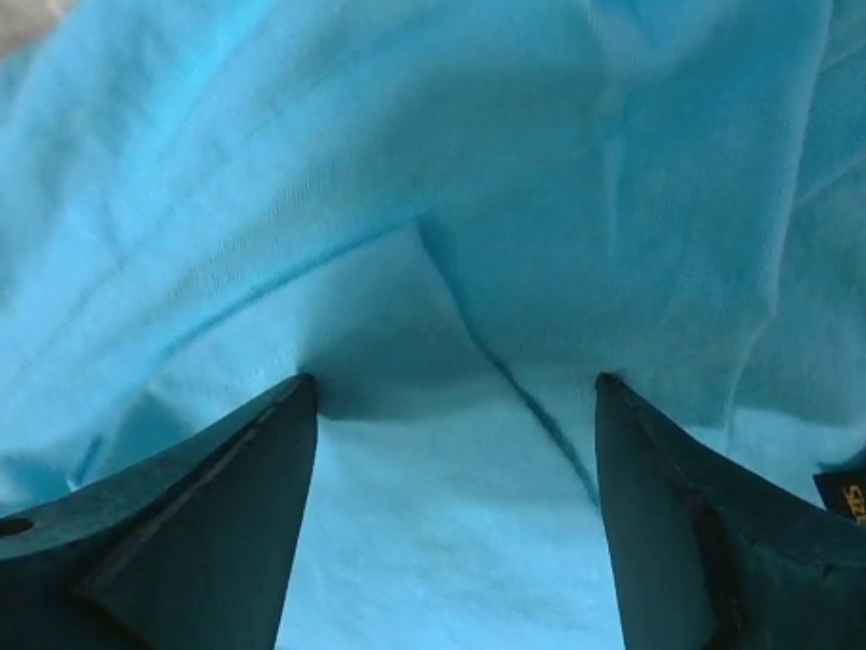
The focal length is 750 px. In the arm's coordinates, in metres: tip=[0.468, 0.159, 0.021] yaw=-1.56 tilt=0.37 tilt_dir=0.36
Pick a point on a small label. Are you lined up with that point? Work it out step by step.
Small label: at (859, 496)
Going straight down, the gripper lands at: (452, 394)
Gap right in the picture ≈ 0.082 m
Gap up in the picture ≈ -0.018 m
Picture right, in the arm's axes = (cos(yaw), sin(yaw)) = (cos(-1.56), sin(-1.56)) = (0.011, -1.000)
Picture up, in the arm's axes = (-sin(yaw), cos(yaw)) = (1.000, 0.011)
Move = gap right × picture right + gap up × picture up = 0.082 × (0.011, -1.000) + (-0.018) × (1.000, 0.011) = (-0.017, -0.082) m
New position = tip + move = (0.468, 0.159) + (-0.017, -0.082) = (0.451, 0.077) m
Length of the move = √((-0.017)² + (-0.082)²) = 0.084 m
Lined up (within 0.02 m)? 0.084 ≥ 0.02, so no
